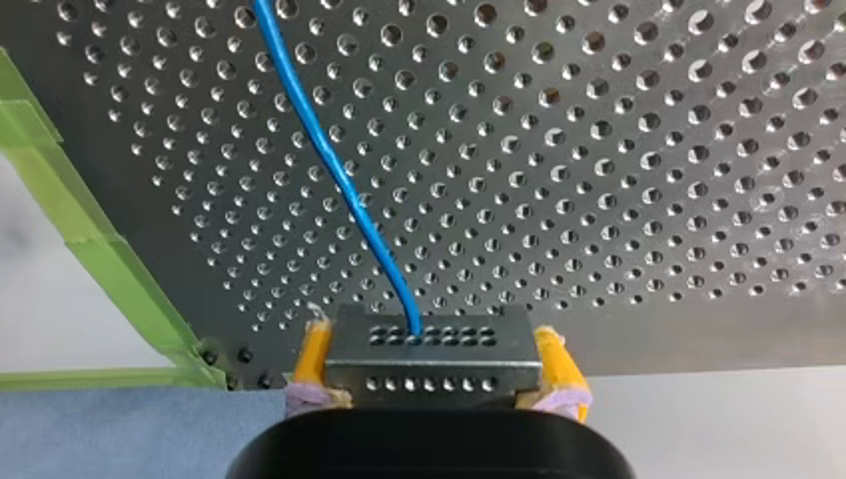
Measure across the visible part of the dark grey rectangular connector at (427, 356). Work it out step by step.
Actual span ≈ 4.0 cm
Edges: (328, 355), (537, 358)
Apparent span = √((537 - 328)² + (358 - 355)²) = 209 px
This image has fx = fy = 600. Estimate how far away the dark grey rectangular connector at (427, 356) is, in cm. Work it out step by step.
Distance = focal length × actual span / apparent span = 600 × 4.0 / 209 = 11.5 cm
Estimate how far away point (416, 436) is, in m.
0.082
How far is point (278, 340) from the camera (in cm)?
40.7
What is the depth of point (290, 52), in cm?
26.5
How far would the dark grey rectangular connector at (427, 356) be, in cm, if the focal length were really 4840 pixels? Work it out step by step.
Distance = focal length × actual span / apparent span = 4840 × 4.0 / 209 = 92.6 cm
